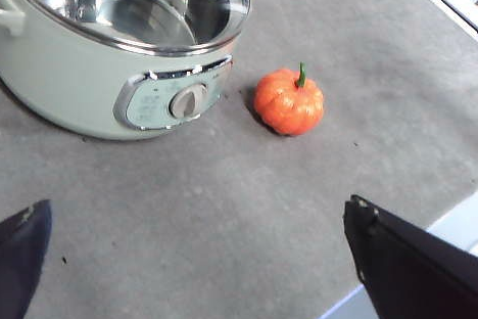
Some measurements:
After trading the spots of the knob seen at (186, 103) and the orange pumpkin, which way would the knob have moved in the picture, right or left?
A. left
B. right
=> B
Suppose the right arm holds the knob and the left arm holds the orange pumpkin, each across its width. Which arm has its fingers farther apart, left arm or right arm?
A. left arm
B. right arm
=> A
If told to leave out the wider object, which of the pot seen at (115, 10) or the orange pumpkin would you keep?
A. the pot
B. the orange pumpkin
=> B
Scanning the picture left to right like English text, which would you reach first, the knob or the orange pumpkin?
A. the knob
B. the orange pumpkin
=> A
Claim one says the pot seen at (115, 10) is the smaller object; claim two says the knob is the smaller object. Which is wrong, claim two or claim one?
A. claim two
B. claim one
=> B
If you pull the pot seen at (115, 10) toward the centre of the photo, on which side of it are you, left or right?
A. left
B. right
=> B
